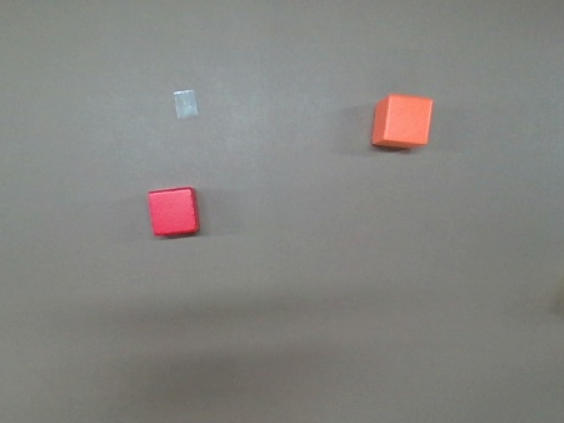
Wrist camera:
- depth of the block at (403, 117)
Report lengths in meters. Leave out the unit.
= 0.528
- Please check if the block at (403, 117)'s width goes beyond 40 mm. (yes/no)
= Yes
